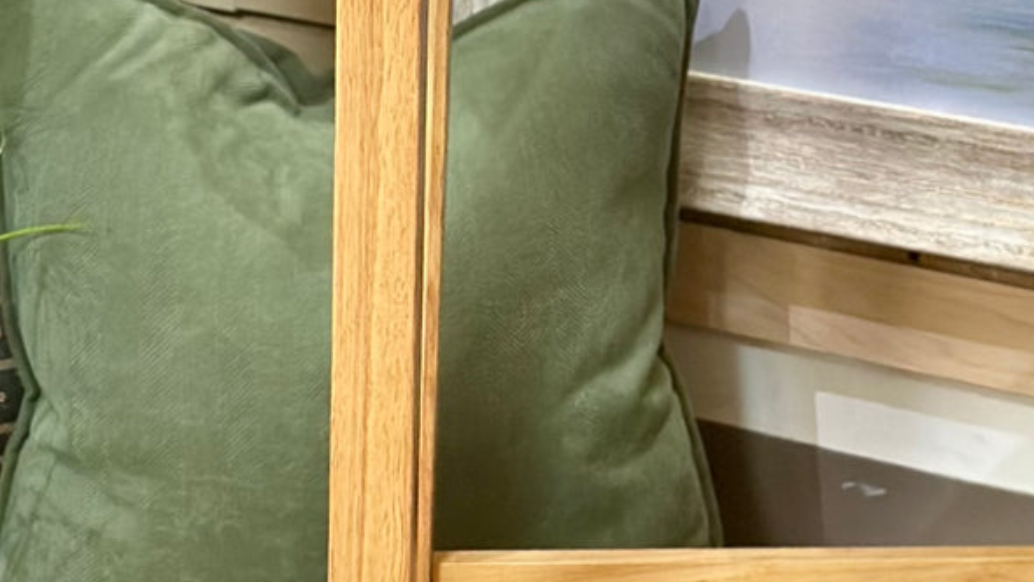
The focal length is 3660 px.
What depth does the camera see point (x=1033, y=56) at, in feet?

about 7.3ft

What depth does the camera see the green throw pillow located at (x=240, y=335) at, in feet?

about 7.1ft

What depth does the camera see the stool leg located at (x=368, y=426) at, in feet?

about 6.0ft

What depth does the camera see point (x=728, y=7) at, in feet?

about 7.7ft

